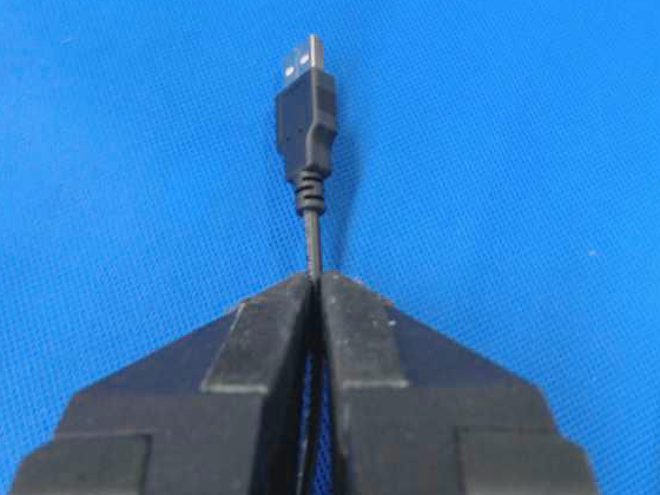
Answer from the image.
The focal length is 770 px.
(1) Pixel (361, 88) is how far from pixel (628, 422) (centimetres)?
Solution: 9.3cm.
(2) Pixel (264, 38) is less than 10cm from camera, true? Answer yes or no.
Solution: No.
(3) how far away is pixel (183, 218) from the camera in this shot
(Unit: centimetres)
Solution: 16.2cm.
